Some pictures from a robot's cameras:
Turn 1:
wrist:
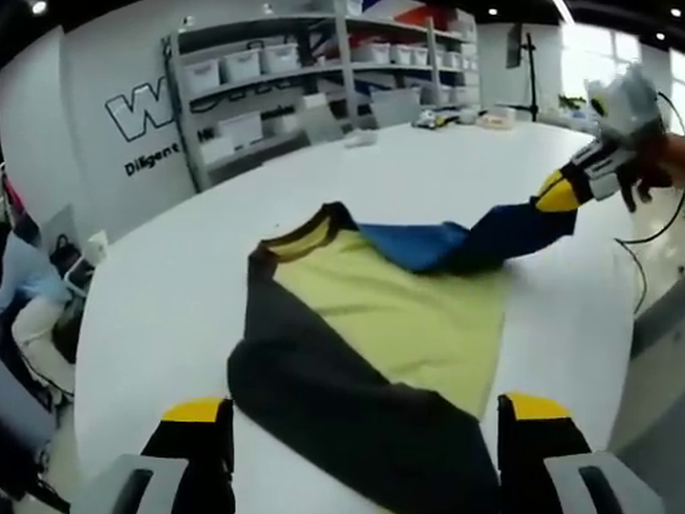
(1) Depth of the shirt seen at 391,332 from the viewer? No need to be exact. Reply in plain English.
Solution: Depth: 0.28 meters.
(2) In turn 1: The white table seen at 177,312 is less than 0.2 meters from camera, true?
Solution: no
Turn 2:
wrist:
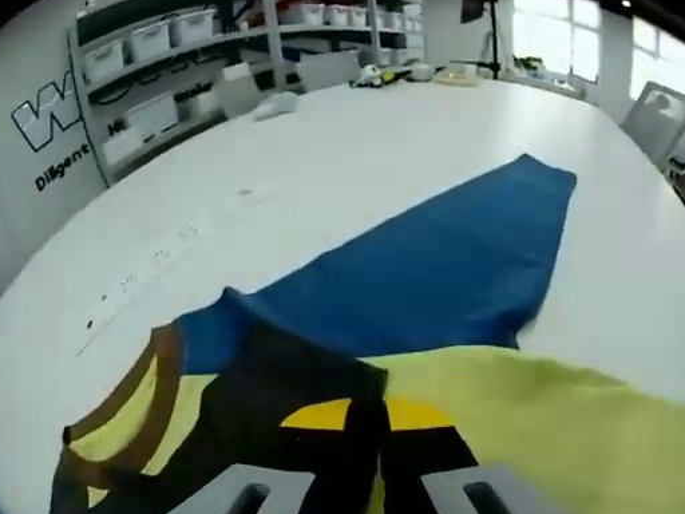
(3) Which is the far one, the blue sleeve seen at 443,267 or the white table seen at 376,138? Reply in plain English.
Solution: The white table is further.
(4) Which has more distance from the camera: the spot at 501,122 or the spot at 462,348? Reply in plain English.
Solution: The spot at 501,122 is further away.
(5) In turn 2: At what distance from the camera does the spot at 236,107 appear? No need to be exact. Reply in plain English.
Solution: 1.64 meters, roughly.
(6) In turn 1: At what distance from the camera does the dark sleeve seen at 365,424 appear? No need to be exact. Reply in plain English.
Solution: Roughly 0.19 meters from the viewpoint.
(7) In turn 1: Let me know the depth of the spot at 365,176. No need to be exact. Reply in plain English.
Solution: Close to 0.72 meters.
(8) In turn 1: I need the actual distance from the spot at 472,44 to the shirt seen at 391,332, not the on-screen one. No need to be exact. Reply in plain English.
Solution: Straight line: 5.40 meters.
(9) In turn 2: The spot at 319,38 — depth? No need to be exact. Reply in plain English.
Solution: Around 2.70 meters.
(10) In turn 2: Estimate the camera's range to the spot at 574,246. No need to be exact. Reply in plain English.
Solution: 0.18 meters from the camera.
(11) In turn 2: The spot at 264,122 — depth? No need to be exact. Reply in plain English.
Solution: Roughly 0.66 meters from the viewpoint.
